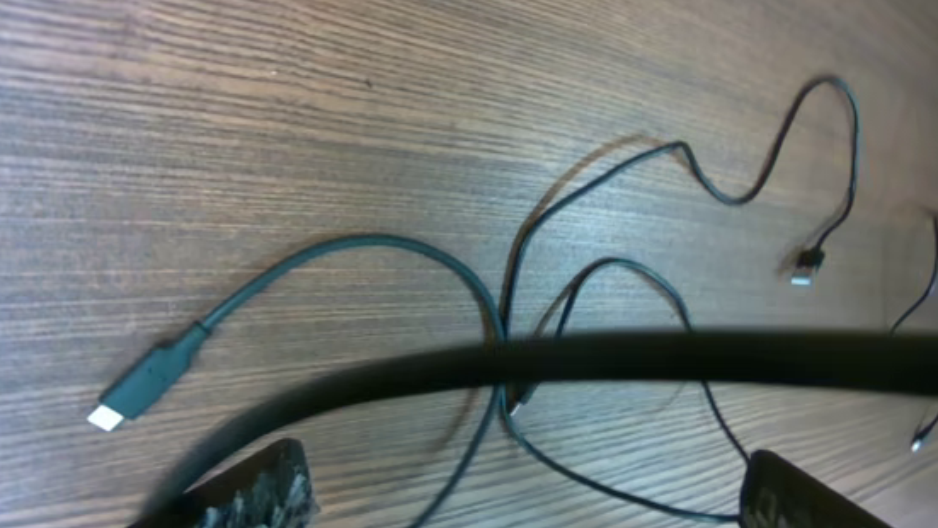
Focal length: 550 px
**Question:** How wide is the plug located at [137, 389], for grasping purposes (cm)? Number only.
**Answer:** 1.2

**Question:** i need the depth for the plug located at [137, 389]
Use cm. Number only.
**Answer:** 17.0

